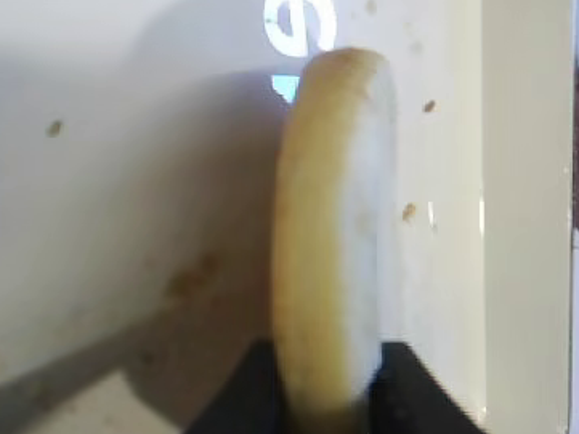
Q1. Determine the distance from point (361,319) to point (398,40). In m, please.
A1. 0.104

Q2. Say the depth of point (361,319). In m, please.
A2. 0.104

Q3. Compute the depth of point (369,18) in camera coordinates. In m, please.
A3. 0.179

Q4. From point (284,24), how far is point (517,149) (m)?
A4. 0.094

Q5. What's the as-the-crow-flies distance from point (355,239) to point (369,18) (m)?
A5. 0.090

Q6. Work out whether point (355,239) or point (87,421) is the more distant one.
A6. point (87,421)

